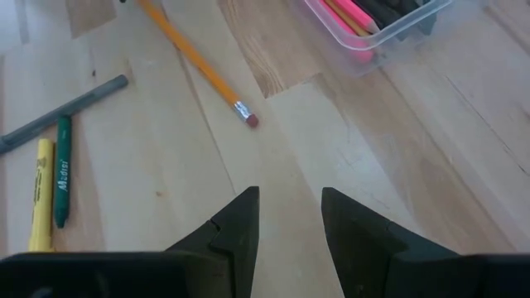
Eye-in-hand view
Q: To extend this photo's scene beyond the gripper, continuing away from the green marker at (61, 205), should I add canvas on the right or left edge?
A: Right.
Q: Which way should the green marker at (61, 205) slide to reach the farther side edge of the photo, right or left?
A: Right.
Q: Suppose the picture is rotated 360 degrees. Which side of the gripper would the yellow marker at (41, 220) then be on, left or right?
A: Left.
